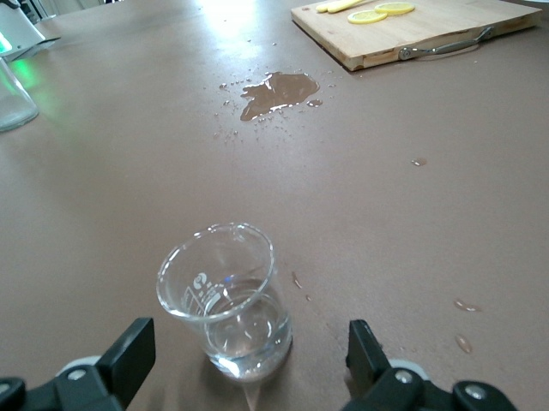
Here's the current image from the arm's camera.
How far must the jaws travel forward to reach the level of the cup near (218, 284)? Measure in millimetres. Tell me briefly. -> The cup near (218, 284): 34 millimetres.
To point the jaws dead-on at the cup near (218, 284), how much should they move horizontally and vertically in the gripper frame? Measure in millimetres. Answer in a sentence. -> Move 23 millimetres to the left and 10 millimetres up to align with the cup near (218, 284).
